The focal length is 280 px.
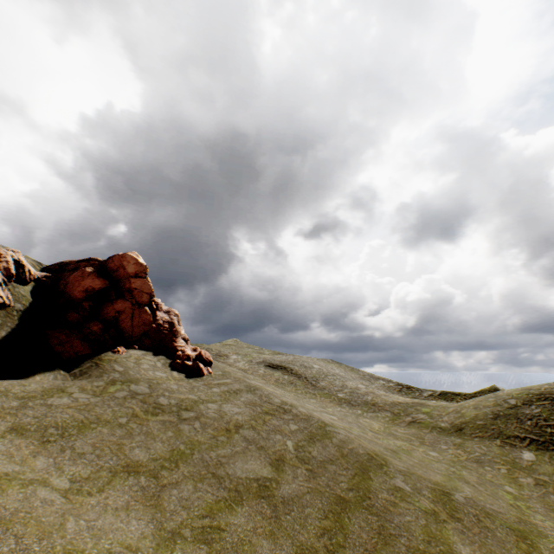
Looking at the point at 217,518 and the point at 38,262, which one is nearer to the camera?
the point at 217,518

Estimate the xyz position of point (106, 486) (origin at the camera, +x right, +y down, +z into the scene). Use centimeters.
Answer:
(-590, 721, 955)

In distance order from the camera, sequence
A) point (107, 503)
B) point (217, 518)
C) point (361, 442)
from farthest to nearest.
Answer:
point (361, 442) > point (217, 518) > point (107, 503)

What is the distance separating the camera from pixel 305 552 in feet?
30.6

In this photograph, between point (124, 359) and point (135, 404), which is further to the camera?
point (124, 359)

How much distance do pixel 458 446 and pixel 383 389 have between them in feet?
94.1

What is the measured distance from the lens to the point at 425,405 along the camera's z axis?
1244 inches

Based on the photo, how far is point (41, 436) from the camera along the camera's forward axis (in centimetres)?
1061

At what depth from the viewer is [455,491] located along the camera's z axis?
14.5 meters

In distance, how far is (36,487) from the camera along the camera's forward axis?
8.20 m

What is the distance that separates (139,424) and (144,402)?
185 centimetres

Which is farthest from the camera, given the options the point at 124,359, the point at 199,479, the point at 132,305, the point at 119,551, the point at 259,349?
the point at 259,349

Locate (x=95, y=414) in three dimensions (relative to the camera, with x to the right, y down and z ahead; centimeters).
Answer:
(-860, 651, 1314)

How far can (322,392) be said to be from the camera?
35625 millimetres

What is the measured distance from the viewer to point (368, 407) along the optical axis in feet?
105

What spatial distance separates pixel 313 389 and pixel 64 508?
31.7 metres

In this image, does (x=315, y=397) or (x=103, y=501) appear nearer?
(x=103, y=501)

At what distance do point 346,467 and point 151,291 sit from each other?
63.9 ft

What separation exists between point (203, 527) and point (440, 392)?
5437 centimetres

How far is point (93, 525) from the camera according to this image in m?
7.92

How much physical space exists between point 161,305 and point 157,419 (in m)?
14.2

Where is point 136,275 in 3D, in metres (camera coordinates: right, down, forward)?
(-11.79, -0.11, 23.22)

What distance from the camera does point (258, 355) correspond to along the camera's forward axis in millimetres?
54750
